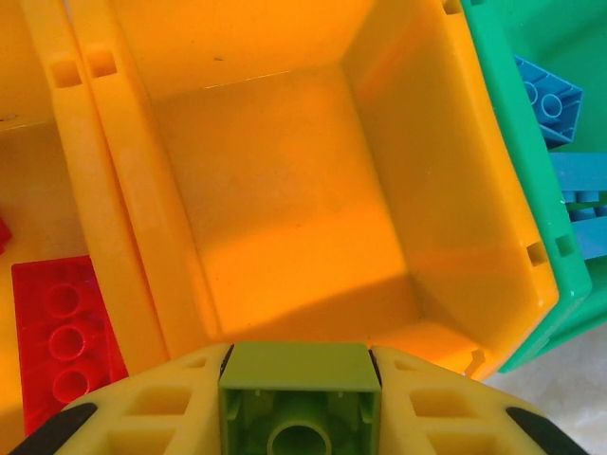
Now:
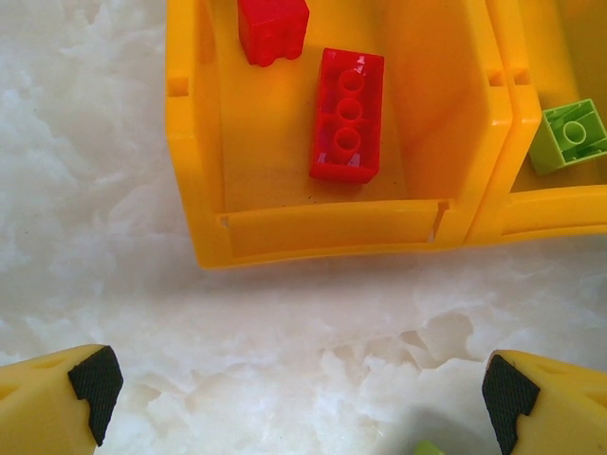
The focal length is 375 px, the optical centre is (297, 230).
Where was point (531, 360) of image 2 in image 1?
on the gripper
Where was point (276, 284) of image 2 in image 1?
out of view
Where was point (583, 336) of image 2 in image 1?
out of view
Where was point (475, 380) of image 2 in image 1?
out of view
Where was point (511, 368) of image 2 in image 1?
on the gripper
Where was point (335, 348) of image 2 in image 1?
out of view
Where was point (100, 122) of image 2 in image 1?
out of view
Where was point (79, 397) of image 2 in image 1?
on the gripper
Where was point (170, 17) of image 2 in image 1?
out of view
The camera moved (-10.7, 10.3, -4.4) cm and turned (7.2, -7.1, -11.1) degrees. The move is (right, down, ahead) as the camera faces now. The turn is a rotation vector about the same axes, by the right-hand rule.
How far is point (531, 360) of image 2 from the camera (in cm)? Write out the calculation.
In image 1: it moves with the camera, so can't triangulate
Depth by eye ≈ 8.3 cm
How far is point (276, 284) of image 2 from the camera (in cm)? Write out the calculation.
In image 1: out of view, so can't triangulate
Depth by eye ≈ 19.1 cm
